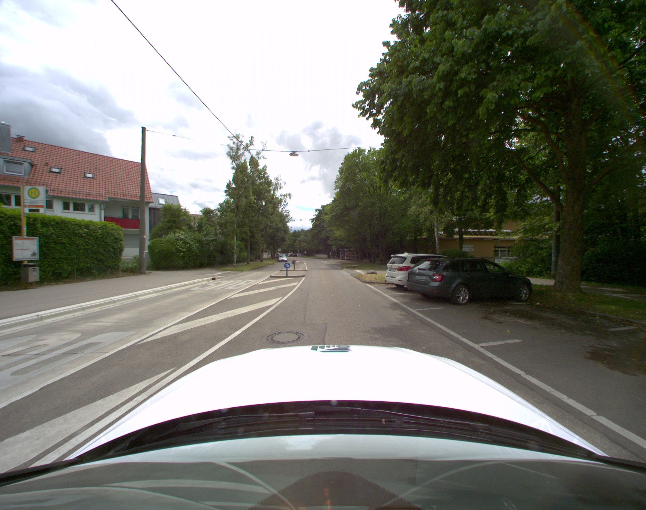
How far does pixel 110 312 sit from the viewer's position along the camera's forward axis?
679 centimetres

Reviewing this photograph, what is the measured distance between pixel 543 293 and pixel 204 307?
1125 centimetres

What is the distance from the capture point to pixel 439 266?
754cm

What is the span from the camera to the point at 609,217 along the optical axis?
16298 millimetres

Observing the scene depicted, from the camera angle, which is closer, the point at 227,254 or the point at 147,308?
the point at 147,308

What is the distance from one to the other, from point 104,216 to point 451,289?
99.1 ft

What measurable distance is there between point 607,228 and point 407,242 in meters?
24.0

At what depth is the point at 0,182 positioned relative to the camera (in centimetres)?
1817

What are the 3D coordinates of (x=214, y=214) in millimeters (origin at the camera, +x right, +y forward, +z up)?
(-14628, 31265, 4957)

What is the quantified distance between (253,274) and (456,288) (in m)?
15.1

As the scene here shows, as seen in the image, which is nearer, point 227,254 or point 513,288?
point 513,288

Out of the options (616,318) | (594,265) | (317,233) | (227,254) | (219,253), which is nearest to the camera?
(616,318)

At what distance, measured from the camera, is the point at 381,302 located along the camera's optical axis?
7.62 m

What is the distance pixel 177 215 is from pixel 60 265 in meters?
12.5

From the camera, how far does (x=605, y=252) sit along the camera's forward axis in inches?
481

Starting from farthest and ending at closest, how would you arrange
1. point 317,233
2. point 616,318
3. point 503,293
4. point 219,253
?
1. point 317,233
2. point 219,253
3. point 503,293
4. point 616,318

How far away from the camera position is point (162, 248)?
18679 mm

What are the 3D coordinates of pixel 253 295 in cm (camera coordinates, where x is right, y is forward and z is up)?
(-274, 901, -156)

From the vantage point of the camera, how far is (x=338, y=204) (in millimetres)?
30665

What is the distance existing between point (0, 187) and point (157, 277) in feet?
52.2

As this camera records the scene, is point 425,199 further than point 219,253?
No

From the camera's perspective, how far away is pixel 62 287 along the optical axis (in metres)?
9.86

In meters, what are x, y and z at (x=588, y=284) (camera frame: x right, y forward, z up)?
(12.65, 11.74, -1.46)
